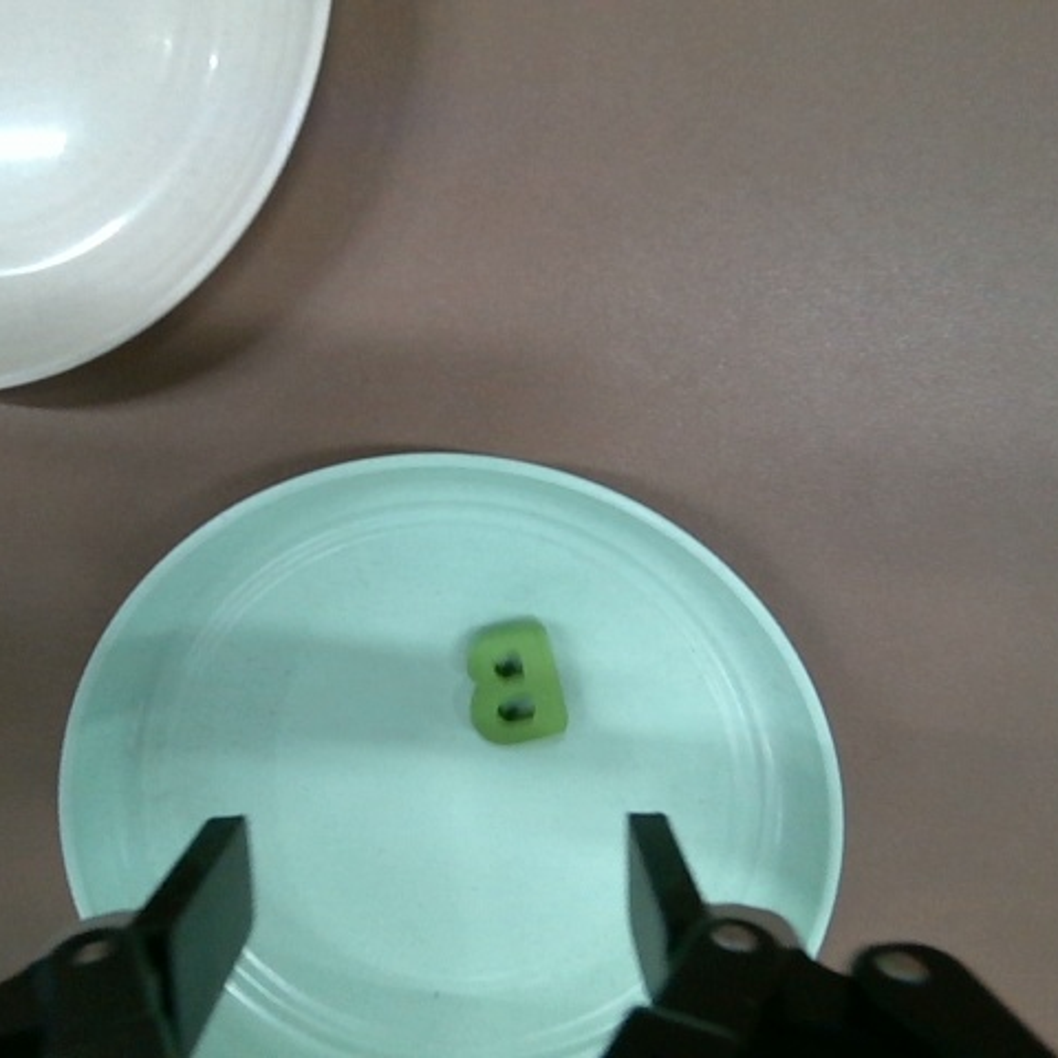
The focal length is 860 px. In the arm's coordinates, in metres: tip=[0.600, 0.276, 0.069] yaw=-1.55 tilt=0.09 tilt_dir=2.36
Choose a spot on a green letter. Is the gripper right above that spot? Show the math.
Green letter: pixel (516, 682)
Spot straight below the gripper: (467, 712)
Gap right in the image ≈ 0.014 m
Gap up in the image ≈ 0.011 m
Image right, in the arm's axes = (cos(yaw), sin(yaw)) = (cos(-1.55), sin(-1.55)) = (0.021, -1.000)
Image up, in the arm's axes = (-sin(yaw), cos(yaw)) = (1.000, 0.021)
Move = gap right × image right + gap up × image up = 0.014 × (0.021, -1.000) + 0.011 × (1.000, 0.021) = (0.011, -0.014) m
Goal = tip + move = (0.600, 0.276) + (0.011, -0.014) = (0.611, 0.262) m
Distance to move = √(0.011² + (-0.014)²) = 0.018 m
Lined up (within 0.02 m)? 0.018 < 0.02, so yes
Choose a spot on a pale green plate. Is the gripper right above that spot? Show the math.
Pale green plate: pixel (228, 728)
Spot straight below the gripper: (467, 712)
Gap right in the image ≈ -0.064 m
Gap up in the image ≈ -0.005 m
Image right, in the arm's axes = (cos(yaw), sin(yaw)) = (cos(-1.55), sin(-1.55)) = (0.021, -1.000)
Image up, in the arm's axes = (-sin(yaw), cos(yaw)) = (1.000, 0.021)
Move = gap right × image right + gap up × image up = -0.064 × (0.021, -1.000) + (-0.005) × (1.000, 0.021) = (-0.006, 0.064) m
Goal = tip + move = (0.600, 0.276) + (-0.006, 0.064) = (0.594, 0.340) m
Distance to move = √((-0.006)² + 0.064²) = 0.064 m
Lined up (within 0.02 m)? 0.064 ≥ 0.02, so no
